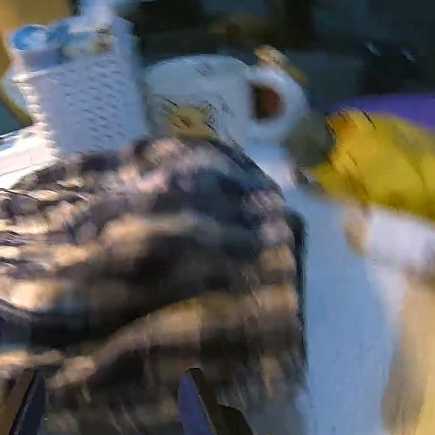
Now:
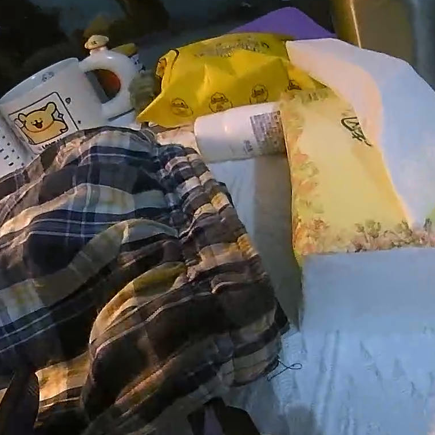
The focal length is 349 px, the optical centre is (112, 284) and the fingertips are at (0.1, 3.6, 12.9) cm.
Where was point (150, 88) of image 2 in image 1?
[324, 141]
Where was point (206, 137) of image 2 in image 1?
[375, 234]
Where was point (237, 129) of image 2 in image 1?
[408, 243]
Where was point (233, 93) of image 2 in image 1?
[414, 201]
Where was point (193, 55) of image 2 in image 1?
[387, 137]
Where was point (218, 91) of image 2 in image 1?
[401, 190]
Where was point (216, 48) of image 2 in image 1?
[412, 142]
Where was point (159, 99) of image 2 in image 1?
[343, 168]
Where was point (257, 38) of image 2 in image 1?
out of view
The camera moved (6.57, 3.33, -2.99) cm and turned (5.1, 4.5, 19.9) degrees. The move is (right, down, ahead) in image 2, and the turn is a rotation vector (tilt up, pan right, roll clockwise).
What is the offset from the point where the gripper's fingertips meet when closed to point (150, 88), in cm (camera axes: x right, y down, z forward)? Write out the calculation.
In image 1: (324, 141)
Lens distortion: too large to triangulate
Depth ≈ 26.7 cm
Right of the camera ≈ 3.3 cm
Down from the camera ≈ -16.9 cm
Offset = (right, down, depth) - fingertips = (3.3, -16.9, 26.7) - (0.1, 3.6, 12.9) = (3.2, -20.5, 13.8) cm
Between the fingers? no
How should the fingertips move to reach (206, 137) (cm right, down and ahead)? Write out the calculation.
In image 1: (375, 234)
Lens distortion: too large to triangulate
Depth ≈ 21.2 cm
Right of the camera ≈ 6.3 cm
Down from the camera ≈ -9.8 cm
Offset = (right, down, depth) - fingertips = (6.3, -9.8, 21.2) - (0.1, 3.6, 12.9) = (6.2, -13.4, 8.3) cm
Between the fingers? no
